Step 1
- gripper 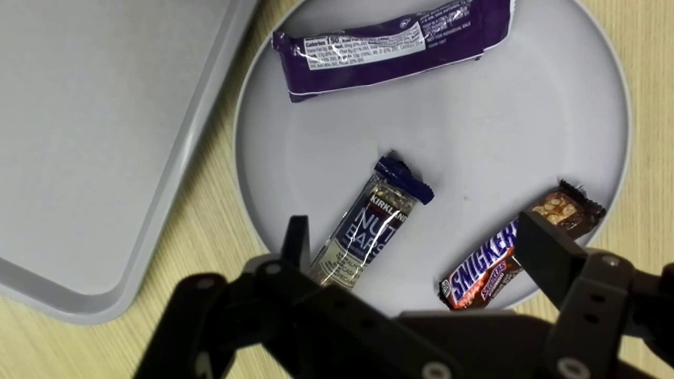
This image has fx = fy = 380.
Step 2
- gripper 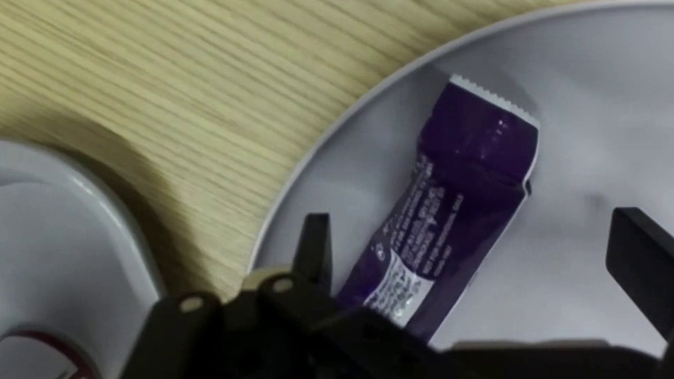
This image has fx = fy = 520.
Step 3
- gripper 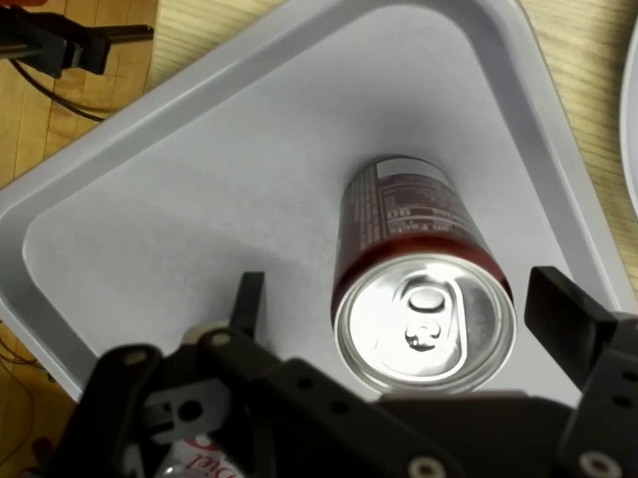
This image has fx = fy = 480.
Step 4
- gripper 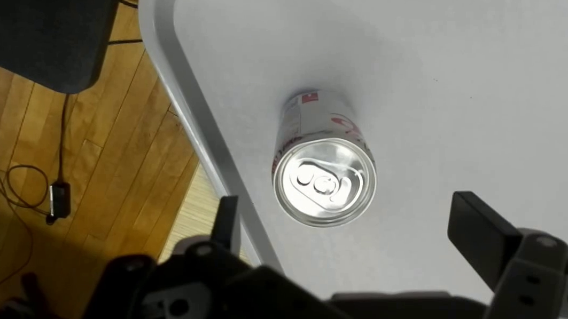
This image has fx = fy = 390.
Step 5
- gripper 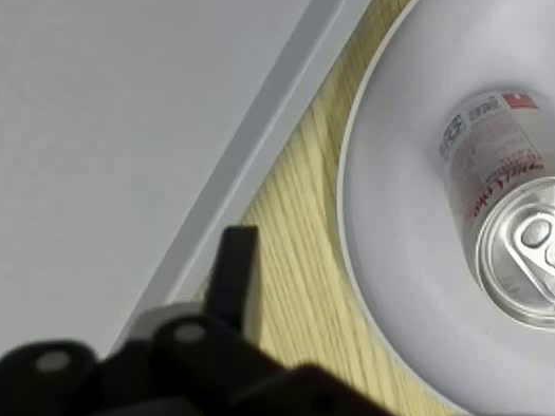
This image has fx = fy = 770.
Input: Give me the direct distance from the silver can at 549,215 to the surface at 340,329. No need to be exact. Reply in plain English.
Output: A straight line from the silver can at 549,215 to the surface at 340,329 would be 163mm long.
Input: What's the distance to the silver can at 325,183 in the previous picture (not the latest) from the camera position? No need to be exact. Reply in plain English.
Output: The z-distance from the camera to the silver can at 325,183 in the previous picture (not the latest) is 206mm.
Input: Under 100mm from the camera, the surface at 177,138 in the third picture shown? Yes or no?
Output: no
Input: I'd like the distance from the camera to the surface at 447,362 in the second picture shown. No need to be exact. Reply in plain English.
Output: By my estimate, the surface at 447,362 in the second picture shown is 81mm from the camera.
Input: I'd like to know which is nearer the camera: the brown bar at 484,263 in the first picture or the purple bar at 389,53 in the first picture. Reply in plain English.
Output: Looking at the brown bar at 484,263 in the first picture and the purple bar at 389,53 in the first picture, what sits nearer the lens is the purple bar.
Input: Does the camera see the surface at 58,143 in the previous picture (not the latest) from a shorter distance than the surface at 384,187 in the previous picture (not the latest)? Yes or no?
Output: no
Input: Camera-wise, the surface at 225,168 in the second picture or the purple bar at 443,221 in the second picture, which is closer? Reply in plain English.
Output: Looking at the surface at 225,168 in the second picture and the purple bar at 443,221 in the second picture, what sits nearer the lens is the purple bar at 443,221 in the second picture.
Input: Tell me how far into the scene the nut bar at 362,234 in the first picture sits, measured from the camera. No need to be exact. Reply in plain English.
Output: Seen from the camera, the nut bar at 362,234 in the first picture lies at a depth of 270mm.
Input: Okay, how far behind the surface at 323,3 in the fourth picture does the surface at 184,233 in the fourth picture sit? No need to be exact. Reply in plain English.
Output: Measured from the camera, the surface at 184,233 in the fourth picture sits behind the surface at 323,3 in the fourth picture by 79mm.
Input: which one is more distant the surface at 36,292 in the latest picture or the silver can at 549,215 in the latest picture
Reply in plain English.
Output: As for the surface at 36,292 in the latest picture and the silver can at 549,215 in the latest picture, the farther away is the surface at 36,292 in the latest picture.
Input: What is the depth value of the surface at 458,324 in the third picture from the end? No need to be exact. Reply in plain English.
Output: The distance from the camera to the surface at 458,324 in the third picture from the end is 147mm.
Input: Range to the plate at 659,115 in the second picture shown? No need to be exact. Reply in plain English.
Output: The z-distance from the camera to the plate at 659,115 in the second picture shown is 157mm.
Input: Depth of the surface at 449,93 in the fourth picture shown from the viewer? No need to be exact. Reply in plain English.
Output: The depth of the surface at 449,93 in the fourth picture shown is 289mm.
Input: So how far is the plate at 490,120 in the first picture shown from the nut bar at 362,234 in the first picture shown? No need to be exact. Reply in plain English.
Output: The real-world distance between the plate at 490,120 in the first picture shown and the nut bar at 362,234 in the first picture shown is approximately 118mm.
